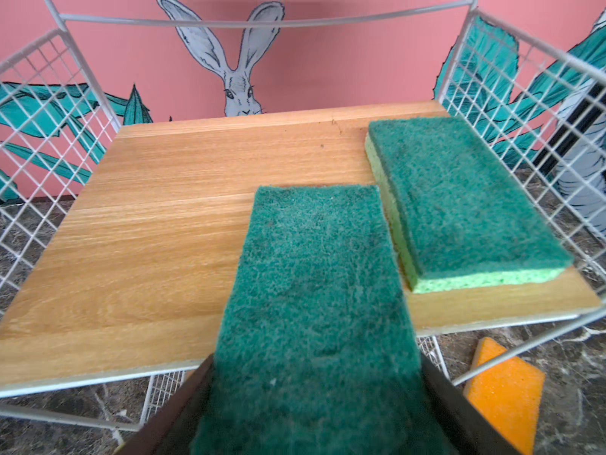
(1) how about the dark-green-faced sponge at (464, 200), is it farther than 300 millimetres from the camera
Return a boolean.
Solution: false
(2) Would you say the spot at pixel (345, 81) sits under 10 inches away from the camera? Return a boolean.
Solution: false
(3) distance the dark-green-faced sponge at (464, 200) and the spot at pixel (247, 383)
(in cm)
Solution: Around 12.8 centimetres.
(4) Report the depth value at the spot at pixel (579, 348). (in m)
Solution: About 0.342 metres from the camera.
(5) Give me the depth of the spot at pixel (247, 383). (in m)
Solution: It's about 0.083 metres away.
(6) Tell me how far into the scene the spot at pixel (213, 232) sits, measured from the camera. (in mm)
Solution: 155 millimetres.
